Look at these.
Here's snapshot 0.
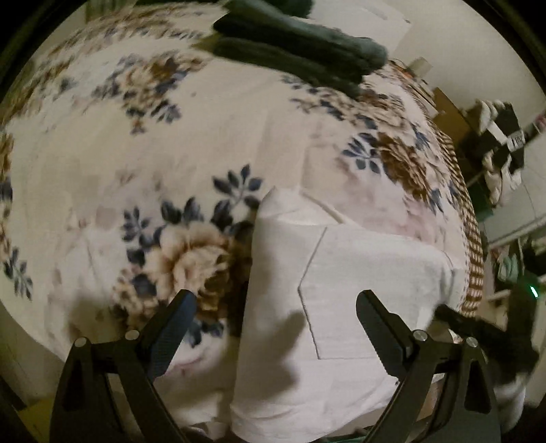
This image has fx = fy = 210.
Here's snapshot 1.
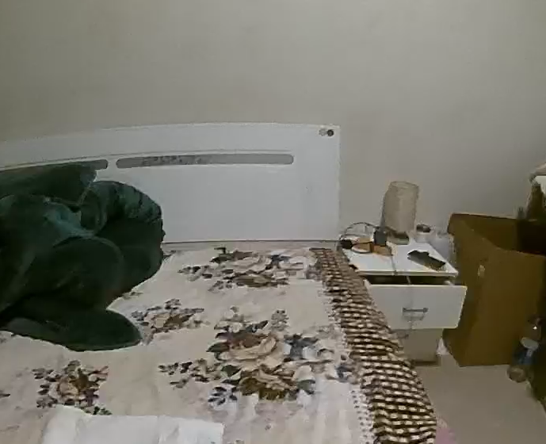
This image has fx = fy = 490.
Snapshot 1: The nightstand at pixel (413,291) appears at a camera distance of 182.8 cm.
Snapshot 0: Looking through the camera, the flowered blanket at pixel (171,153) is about 22.0 cm away.
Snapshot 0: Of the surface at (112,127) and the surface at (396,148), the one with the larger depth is the surface at (396,148).
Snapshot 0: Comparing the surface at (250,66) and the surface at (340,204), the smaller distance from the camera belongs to the surface at (340,204).
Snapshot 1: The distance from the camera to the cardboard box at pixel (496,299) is 193.9 cm.
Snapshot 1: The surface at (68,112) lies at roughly 180.0 cm from the camera.
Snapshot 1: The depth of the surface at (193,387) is 106.7 cm.
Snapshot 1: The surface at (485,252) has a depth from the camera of 192.7 cm.
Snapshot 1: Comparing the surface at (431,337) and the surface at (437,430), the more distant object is the surface at (431,337).
